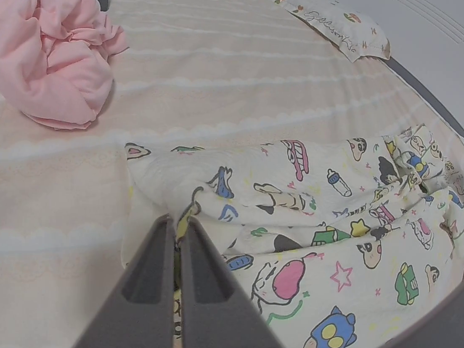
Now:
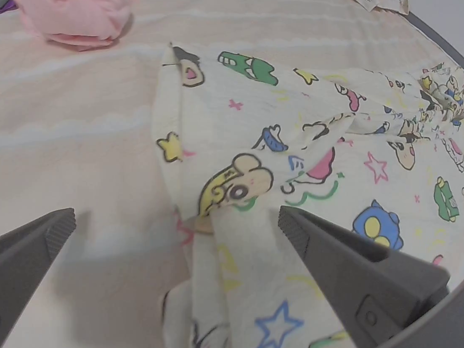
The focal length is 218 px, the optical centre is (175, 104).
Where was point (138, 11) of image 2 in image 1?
[120, 77]
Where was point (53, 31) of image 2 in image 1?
[26, 113]
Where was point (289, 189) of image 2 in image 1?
[257, 310]
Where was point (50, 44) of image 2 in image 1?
[24, 117]
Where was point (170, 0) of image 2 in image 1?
[154, 61]
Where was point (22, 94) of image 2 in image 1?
out of view
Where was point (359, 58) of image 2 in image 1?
[341, 131]
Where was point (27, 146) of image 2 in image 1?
[6, 254]
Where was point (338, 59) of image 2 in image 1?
[320, 136]
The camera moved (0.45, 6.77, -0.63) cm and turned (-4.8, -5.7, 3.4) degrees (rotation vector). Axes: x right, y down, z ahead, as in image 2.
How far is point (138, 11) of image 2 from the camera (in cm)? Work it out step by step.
Same point in image 1: (120, 77)
Lens distortion: too large to triangulate
Depth by eye ≈ 26.3 cm
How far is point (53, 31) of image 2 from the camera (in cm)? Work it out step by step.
Same point in image 1: (26, 113)
Lens distortion: too large to triangulate
Depth by eye ≈ 18.1 cm
